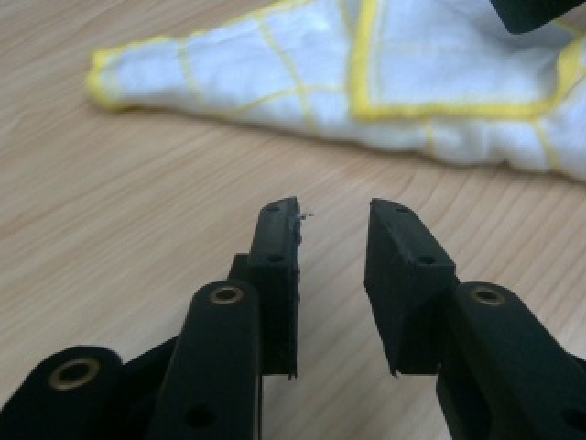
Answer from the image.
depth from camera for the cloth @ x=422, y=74 About 170 millimetres.
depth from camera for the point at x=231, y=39 About 210 millimetres.
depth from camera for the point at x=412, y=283 About 73 millimetres.
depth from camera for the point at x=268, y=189 About 169 millimetres.
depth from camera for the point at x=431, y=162 About 172 millimetres.
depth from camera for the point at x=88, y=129 About 195 millimetres.
